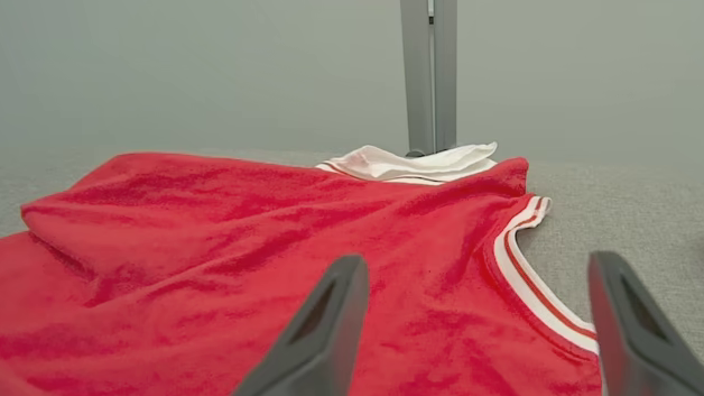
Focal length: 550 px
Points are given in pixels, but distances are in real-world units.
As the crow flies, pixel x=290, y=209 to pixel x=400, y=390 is 15cm.
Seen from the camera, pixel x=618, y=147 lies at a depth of 70cm.
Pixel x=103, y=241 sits 32cm from the camera.
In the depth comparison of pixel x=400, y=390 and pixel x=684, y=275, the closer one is pixel x=400, y=390.
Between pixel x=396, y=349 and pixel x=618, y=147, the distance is 59cm.
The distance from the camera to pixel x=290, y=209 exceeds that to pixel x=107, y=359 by 8cm.
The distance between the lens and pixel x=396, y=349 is 24cm.
